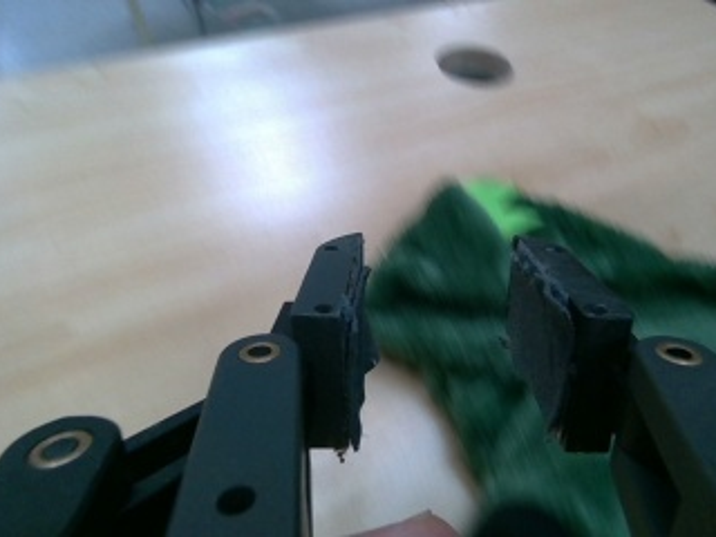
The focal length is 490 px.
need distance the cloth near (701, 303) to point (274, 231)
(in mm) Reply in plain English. roughly 180 mm
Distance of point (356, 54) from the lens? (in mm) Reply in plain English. It's 309 mm away.
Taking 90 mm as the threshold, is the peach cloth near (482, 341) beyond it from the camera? I can't spot any peach cloth.
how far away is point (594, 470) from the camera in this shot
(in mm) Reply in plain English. Maybe 143 mm.
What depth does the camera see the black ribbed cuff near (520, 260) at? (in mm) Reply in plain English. I can't answer that: there isn't a black ribbed cuff in the photo.
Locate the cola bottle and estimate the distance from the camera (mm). I can't spot any cola bottle.
